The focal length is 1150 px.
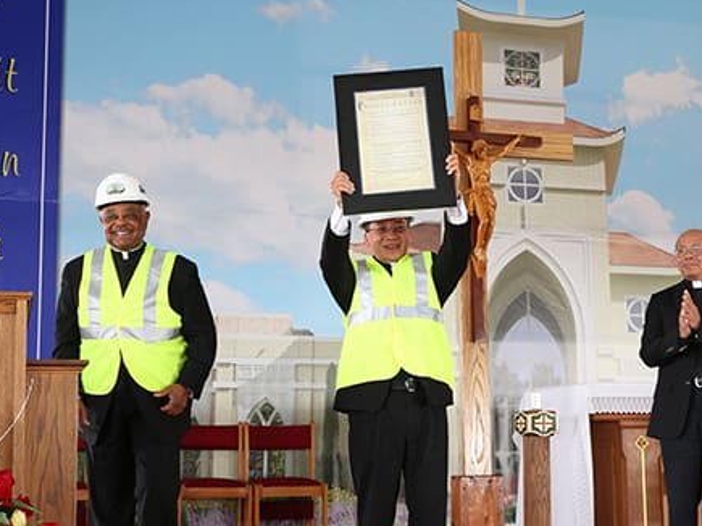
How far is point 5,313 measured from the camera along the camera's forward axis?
3072 millimetres

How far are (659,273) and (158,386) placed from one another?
5.46 meters

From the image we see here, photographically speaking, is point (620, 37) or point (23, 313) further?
point (620, 37)

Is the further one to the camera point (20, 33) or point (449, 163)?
point (20, 33)

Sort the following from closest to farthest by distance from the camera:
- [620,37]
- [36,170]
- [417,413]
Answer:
[417,413]
[36,170]
[620,37]

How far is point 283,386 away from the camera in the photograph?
768cm

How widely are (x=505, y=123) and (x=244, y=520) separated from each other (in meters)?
3.42

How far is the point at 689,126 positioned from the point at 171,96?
12.6 feet

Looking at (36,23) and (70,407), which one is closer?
(70,407)

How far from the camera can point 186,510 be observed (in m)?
7.33

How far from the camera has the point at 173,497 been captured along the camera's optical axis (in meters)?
3.99

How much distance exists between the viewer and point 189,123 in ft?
25.4

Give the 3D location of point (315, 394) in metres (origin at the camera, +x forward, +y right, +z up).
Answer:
(7.73, -0.24, -0.88)

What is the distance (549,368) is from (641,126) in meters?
1.94

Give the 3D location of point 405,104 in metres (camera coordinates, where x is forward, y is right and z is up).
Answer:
(4.04, 0.19, 0.56)

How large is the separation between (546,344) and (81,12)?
3973 millimetres

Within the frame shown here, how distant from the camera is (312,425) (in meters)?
7.42

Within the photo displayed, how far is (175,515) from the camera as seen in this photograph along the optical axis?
13.1ft

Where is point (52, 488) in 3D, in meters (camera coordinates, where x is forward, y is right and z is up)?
(3.31, -0.85, -0.64)

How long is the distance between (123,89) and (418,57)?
6.97 feet

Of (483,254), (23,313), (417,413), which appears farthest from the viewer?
(483,254)

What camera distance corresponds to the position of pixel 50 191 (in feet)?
23.6

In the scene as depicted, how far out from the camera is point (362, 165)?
3930 millimetres
